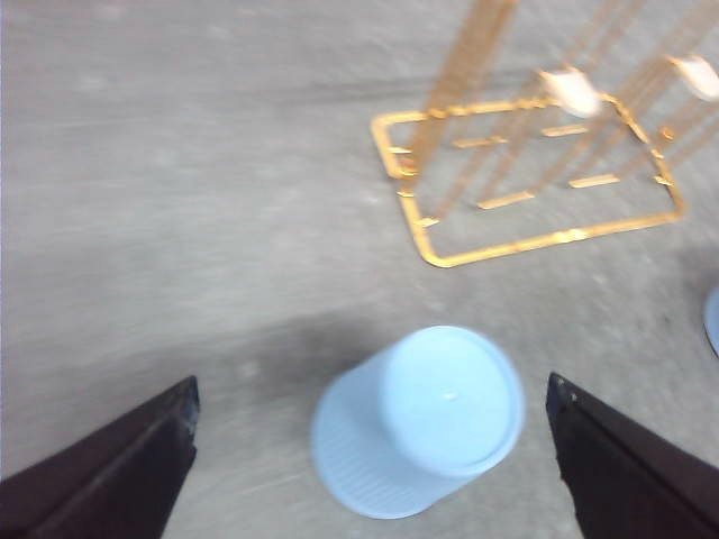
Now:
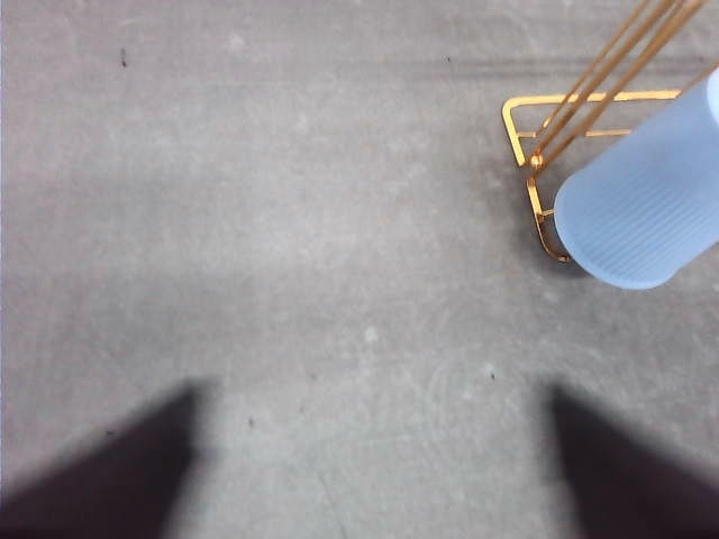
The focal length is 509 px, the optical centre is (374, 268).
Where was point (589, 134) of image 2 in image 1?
[460, 145]
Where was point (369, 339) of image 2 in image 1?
[246, 373]
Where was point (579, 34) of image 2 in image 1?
[444, 53]
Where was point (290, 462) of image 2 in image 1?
hidden
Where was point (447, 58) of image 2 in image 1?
[316, 85]
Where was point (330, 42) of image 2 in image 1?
[192, 76]
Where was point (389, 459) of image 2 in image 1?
[273, 501]
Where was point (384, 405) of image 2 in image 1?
[266, 443]
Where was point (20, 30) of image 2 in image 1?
out of view
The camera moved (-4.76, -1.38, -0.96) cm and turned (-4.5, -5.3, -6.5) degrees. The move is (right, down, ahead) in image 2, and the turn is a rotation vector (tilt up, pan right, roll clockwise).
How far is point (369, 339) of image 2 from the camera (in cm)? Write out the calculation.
Same point in image 1: (246, 373)
Lens distortion: small
With the camera's turn undone = (246, 373) rotated by (4.5, 5.3, 6.5) degrees = (288, 318)
Disparity in x = 288 − 369 = -81 px
Pixels from centre = 288 − 374 = -86 px
Depth = (focal length × move right − pixels from centre × move ahead) ÷ disparity = (509 × (-4.76) − (-86) × (-0.96)) ÷ (-81) = (-2422.84 − 82.56) ÷ (-81) = -2505.4 ÷ (-81) = 30.9 cm
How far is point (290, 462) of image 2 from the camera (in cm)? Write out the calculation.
Same point in image 1: hidden, so can't triangulate
Depth by eye ≈ 28.1 cm
